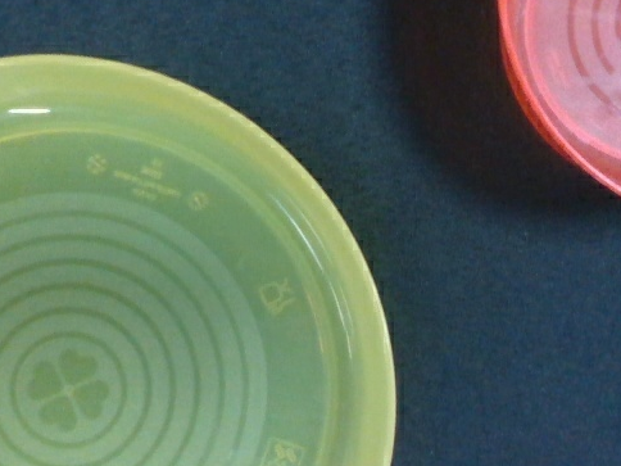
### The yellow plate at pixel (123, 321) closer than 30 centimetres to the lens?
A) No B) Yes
B

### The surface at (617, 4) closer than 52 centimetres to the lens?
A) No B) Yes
B

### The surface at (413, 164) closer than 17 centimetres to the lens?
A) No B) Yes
A

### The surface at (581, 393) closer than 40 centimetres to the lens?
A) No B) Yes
B

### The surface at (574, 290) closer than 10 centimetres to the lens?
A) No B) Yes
A

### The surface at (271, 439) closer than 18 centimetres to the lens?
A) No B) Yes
A

